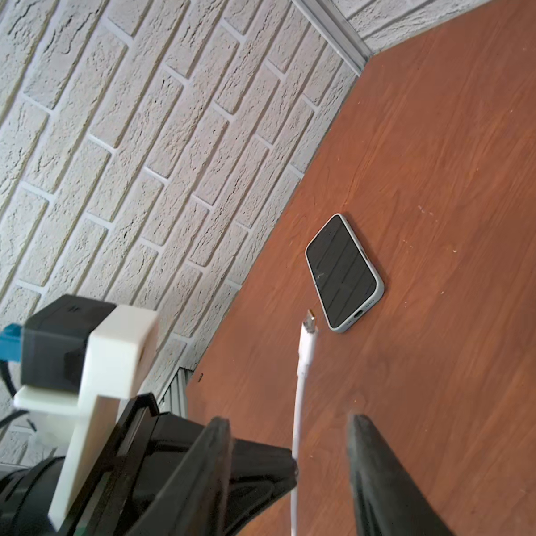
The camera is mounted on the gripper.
Along the gripper's pointing direction, the phone @ (x=349, y=285) lies ahead of the fingertips by 22.6 cm.
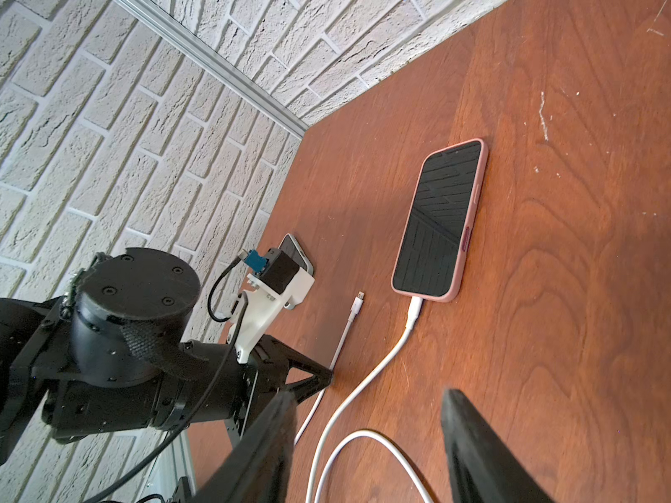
Along the gripper's pointing direction, the pink-cased phone @ (x=450, y=294) lies ahead of the fingertips by 13.0 cm.
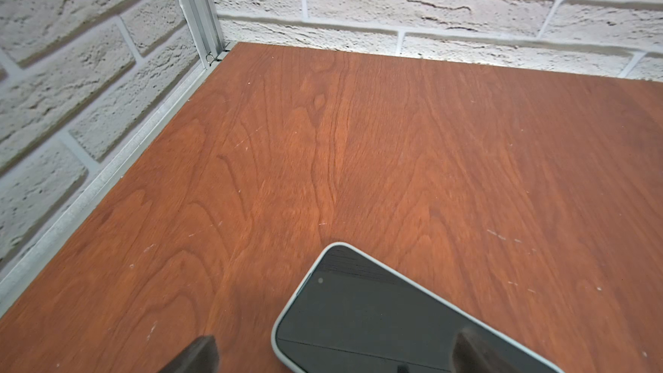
Along the gripper's pointing direction, the phone @ (x=382, y=347) lies ahead of the fingertips by 2.5 cm.
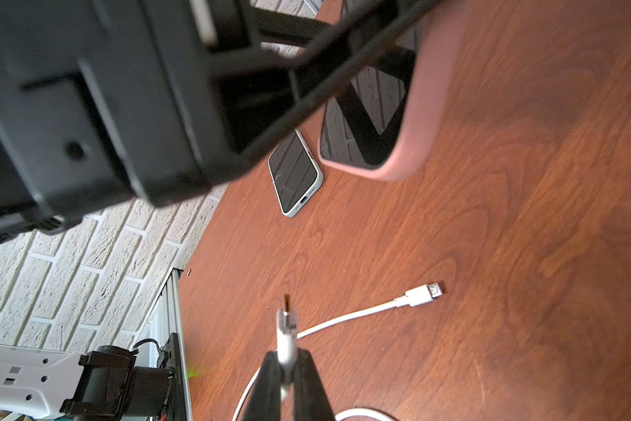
Along the gripper's pointing direction, the phone @ (x=295, y=171) lies ahead of the fingertips by 29.3 cm.
